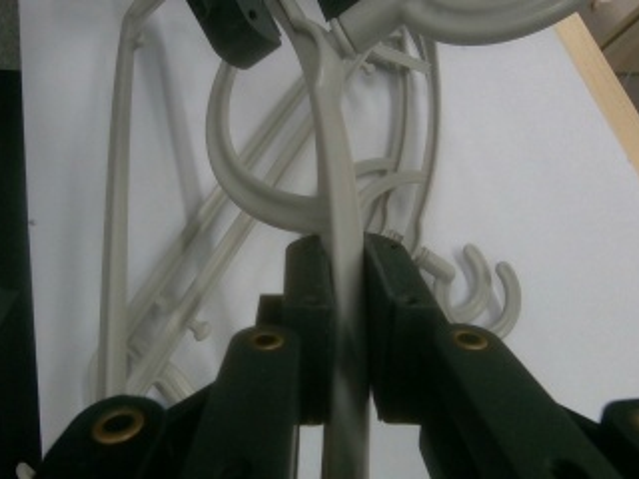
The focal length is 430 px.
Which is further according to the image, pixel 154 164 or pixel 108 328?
pixel 154 164

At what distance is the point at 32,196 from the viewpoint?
0.758 feet

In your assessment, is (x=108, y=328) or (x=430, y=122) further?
(x=430, y=122)

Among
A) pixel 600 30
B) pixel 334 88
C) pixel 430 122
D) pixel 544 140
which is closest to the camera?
pixel 334 88

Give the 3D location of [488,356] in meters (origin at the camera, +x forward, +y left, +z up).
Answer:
(0.068, -0.026, -0.018)

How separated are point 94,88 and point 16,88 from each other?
0.208 metres

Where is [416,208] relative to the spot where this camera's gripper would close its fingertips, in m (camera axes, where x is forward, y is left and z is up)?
(0.194, -0.063, 0.030)

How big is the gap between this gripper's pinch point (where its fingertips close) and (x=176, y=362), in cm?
14.7

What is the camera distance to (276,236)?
0.270 meters

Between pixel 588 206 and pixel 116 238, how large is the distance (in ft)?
1.207

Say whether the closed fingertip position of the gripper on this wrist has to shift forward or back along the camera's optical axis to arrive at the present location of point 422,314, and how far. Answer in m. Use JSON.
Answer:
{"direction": "back", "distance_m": 0.038}

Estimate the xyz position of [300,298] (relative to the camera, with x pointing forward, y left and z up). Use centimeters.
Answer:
(7.8, 0.4, -1.1)

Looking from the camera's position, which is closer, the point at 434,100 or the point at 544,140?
the point at 434,100

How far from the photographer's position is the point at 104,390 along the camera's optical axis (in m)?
0.201

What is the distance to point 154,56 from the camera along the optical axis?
0.957 ft

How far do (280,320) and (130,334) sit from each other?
16.8cm

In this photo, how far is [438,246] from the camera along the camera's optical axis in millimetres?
307

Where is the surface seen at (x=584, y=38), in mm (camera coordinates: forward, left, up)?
(512, -305, 232)

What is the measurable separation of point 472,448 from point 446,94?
360 millimetres

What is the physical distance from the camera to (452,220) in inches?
12.63

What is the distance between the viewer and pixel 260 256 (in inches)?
10.31

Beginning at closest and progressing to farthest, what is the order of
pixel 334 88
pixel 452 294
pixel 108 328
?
pixel 334 88 < pixel 108 328 < pixel 452 294

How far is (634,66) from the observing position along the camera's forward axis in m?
1.729

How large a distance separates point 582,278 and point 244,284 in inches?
10.28

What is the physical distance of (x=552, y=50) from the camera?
450 mm

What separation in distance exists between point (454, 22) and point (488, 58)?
1.113ft

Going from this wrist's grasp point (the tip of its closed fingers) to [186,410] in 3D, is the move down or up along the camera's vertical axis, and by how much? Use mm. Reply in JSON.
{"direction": "down", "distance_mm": 16}
